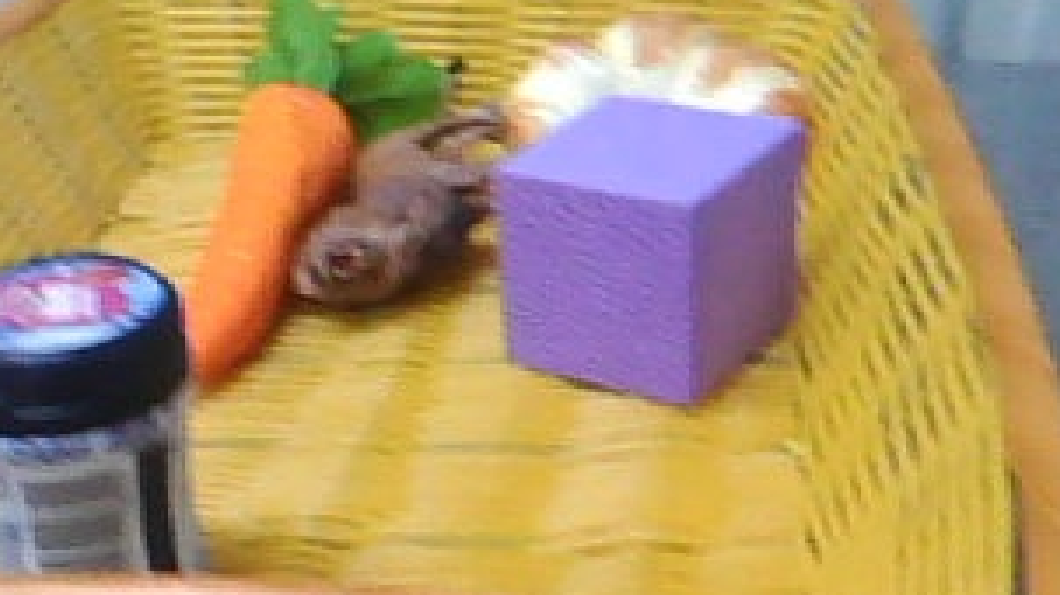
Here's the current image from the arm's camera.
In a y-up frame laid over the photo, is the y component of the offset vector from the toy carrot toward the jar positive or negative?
negative
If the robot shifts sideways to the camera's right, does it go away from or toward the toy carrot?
away from
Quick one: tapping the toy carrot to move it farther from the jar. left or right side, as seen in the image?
left
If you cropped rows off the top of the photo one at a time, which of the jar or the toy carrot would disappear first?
the toy carrot
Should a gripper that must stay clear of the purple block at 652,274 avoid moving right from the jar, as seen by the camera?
yes
